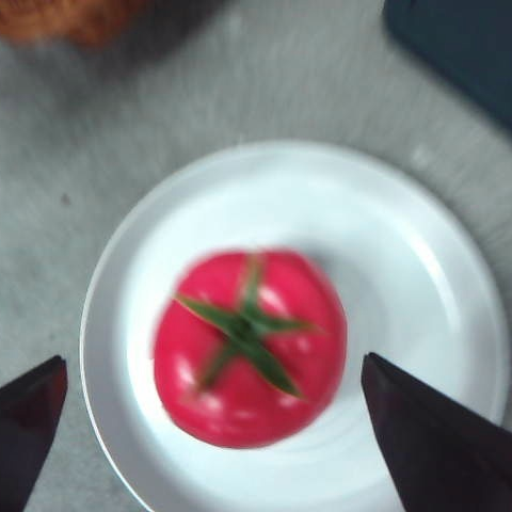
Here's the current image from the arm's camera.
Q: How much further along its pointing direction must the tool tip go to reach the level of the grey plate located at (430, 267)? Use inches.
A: 3.7 inches
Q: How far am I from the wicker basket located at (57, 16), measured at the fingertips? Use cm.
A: 18.5 centimeters
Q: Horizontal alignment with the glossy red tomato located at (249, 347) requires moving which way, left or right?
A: right
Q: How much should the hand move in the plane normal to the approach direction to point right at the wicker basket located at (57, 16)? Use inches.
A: left: 2.9 inches / up: 3.7 inches
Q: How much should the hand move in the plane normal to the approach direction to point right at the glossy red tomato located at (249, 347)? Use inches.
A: right: 0.5 inches / down: 0.8 inches
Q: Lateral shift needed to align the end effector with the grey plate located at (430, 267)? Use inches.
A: right: 3.7 inches
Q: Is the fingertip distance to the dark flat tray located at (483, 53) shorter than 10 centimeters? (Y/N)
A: N
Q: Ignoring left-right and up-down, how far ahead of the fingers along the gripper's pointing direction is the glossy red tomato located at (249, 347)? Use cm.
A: 4.5 centimeters
